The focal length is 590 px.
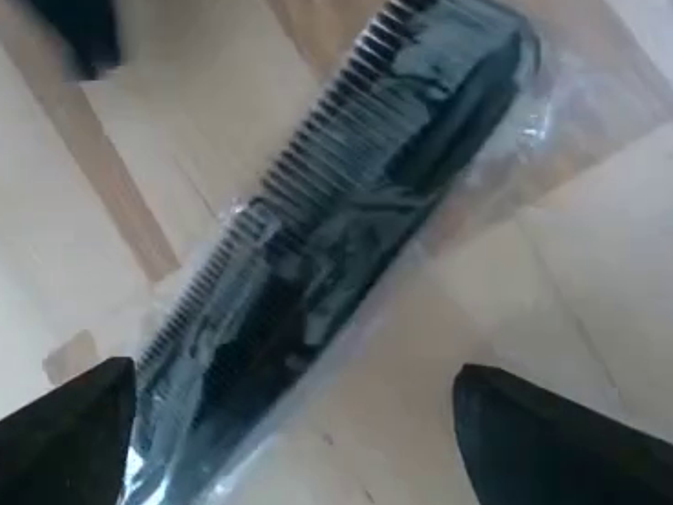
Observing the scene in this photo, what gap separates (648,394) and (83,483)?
9.2cm

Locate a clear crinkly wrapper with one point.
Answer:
[339, 251]

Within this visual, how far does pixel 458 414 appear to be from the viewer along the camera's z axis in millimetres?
108

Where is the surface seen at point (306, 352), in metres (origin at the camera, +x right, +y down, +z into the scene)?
(-0.006, 0.020, 0.117)

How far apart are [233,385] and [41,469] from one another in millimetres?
59

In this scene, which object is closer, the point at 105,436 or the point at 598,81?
the point at 105,436

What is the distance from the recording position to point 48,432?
0.223ft

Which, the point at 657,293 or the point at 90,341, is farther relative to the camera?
the point at 90,341

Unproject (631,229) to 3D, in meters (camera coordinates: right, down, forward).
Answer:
(0.048, -0.004, 0.108)

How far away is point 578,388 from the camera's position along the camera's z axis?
109 mm

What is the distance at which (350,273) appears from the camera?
0.12 meters

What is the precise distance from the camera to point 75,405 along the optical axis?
0.08m

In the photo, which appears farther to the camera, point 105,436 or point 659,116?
point 659,116

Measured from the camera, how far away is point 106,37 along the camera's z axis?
107 millimetres

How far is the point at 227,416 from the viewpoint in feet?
0.39

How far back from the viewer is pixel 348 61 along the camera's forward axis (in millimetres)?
117

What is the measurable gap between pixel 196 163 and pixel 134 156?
0.049 ft

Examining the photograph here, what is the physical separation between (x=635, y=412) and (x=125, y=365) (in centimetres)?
8.7
